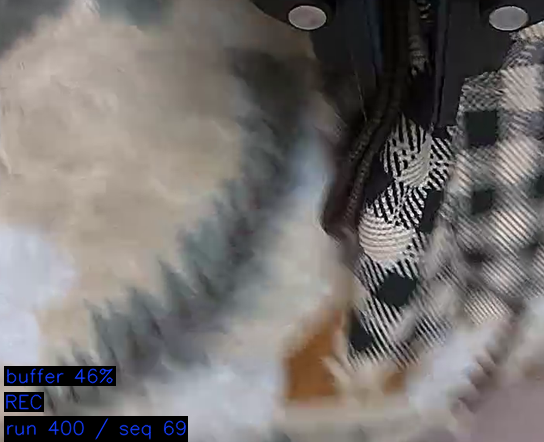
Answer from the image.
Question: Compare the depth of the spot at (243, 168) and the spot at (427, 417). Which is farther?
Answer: the spot at (427, 417)

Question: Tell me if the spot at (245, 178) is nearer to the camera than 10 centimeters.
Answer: no

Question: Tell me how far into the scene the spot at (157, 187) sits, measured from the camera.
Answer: 18.0 centimeters

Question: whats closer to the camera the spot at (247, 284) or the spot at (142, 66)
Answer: the spot at (142, 66)

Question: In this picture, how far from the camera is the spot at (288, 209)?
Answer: 20.8 centimeters

